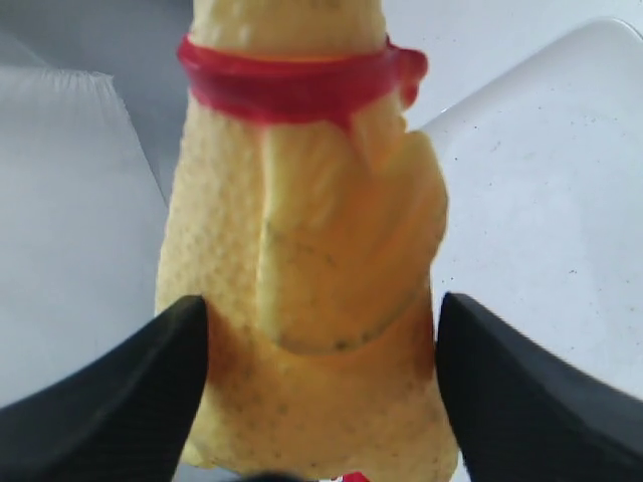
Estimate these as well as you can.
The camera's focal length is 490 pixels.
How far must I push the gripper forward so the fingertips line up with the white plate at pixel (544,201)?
Roughly 0.207m.
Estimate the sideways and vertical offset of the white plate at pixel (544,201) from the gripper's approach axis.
0.144m right / 0.031m down.
